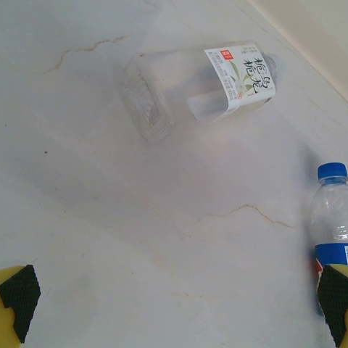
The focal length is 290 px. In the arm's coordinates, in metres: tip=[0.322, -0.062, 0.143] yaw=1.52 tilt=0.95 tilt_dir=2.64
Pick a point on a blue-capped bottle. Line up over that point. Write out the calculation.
Blue-capped bottle: at (341, 225)
Going straight down, the gripper lands at: (81, 282)
Offset right in the picture ≈ 0.243 m
Offset up in the picture ≈ 0.052 m
Picture right, in the arm's axes = (cos(yaw), sin(yaw)) = (cos(1.52), sin(1.52)) = (0.051, 0.999)
Picture up, in the arm's axes = (-sin(yaw), cos(yaw)) = (-0.999, 0.051)
Move = offset right · picture right + offset up · picture up = 0.243 · (0.051, 0.999) + 0.052 · (-0.999, 0.051) = (-0.040, 0.245) m
Goal = tip + move = (0.322, -0.062) + (-0.040, 0.245) = (0.282, 0.183) m
Distance to move = √((-0.040)² + 0.245²) = 0.248 m
Lined up to begin with (within 0.02 m)? 0.248 ≥ 0.02, so no
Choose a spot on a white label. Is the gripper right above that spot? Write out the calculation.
White label: at (245, 76)
Going straight down, the gripper lands at: (81, 282)
Offset right in the picture ≈ 0.123 m
Offset up in the picture ≈ 0.184 m
Picture right, in the arm's axes = (cos(yaw), sin(yaw)) = (cos(1.52), sin(1.52)) = (0.051, 0.999)
Picture up, in the arm's axes = (-sin(yaw), cos(yaw)) = (-0.999, 0.051)
Move = offset right · picture right + offset up · picture up = 0.123 · (0.051, 0.999) + 0.184 · (-0.999, 0.051) = (-0.178, 0.132) m
Goal = tip + move = (0.322, -0.062) + (-0.178, 0.132) = (0.144, 0.070) m
Distance to move = √((-0.178)² + 0.132²) = 0.222 m
Lined up (within 0.02 m)? 0.222 ≥ 0.02, so no
